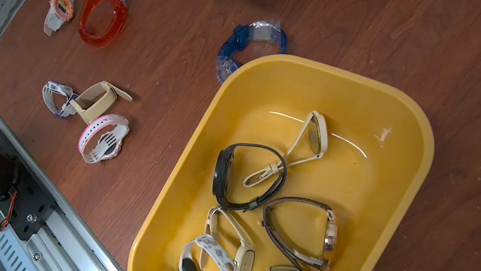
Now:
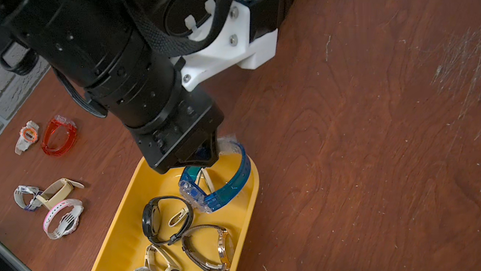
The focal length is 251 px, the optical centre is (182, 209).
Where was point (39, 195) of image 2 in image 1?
[73, 99]
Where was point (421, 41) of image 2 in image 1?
out of view
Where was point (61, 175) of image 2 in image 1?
[102, 76]
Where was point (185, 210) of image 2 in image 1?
[272, 168]
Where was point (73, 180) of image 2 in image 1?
[118, 87]
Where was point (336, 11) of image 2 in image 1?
out of view
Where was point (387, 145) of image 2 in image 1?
out of view
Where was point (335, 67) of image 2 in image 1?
out of view
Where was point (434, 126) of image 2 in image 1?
out of view
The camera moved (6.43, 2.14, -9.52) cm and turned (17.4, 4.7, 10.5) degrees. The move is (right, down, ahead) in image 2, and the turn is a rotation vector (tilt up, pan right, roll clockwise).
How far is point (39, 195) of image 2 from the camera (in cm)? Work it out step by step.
Same point in image 1: (73, 99)
Lens distortion: small, but non-square pixels can throw off triangulation
Depth ≈ 42.9 cm
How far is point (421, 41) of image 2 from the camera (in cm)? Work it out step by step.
Same point in image 1: out of view, so can't triangulate
Depth ≈ 36.3 cm
